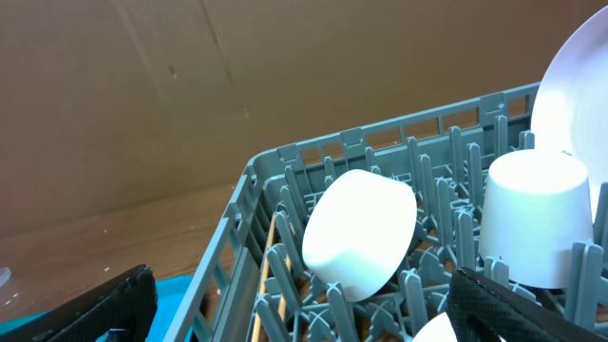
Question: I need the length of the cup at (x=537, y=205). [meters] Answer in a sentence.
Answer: Tip to tip, the cup at (x=537, y=205) measures about 0.100 m.

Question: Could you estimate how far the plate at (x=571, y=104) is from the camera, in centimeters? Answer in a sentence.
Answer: The estimated depth of the plate at (x=571, y=104) from the camera is 30.0 cm.

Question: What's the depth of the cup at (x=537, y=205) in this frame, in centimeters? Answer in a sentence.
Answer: In this image, the depth of the cup at (x=537, y=205) is roughly 20.4 cm.

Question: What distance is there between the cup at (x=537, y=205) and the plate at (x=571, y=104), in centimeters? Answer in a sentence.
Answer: The distance from the cup at (x=537, y=205) to the plate at (x=571, y=104) is 17.0 cm.

